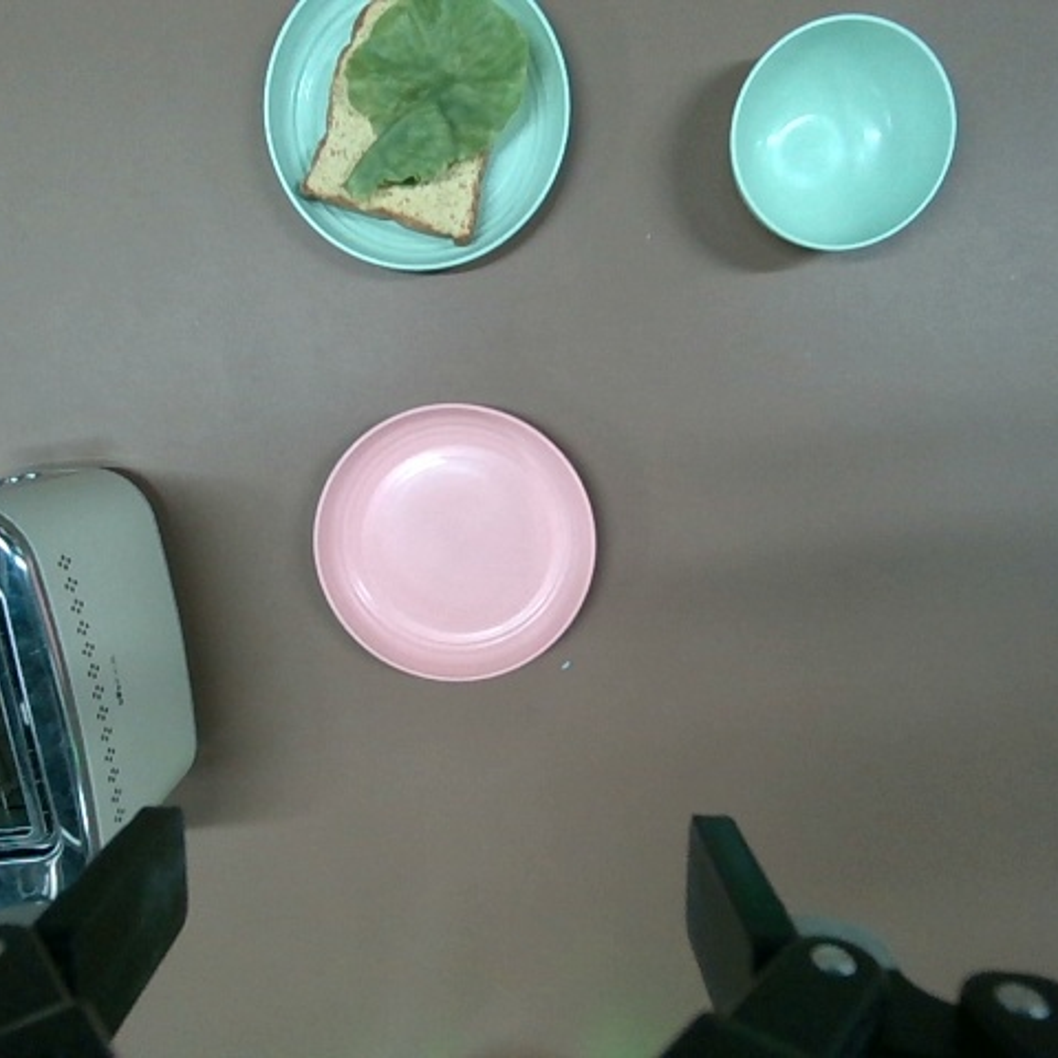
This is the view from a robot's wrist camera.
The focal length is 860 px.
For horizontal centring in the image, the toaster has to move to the right.
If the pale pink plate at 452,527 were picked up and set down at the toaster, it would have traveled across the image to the left.
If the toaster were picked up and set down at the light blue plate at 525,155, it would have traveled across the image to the right.
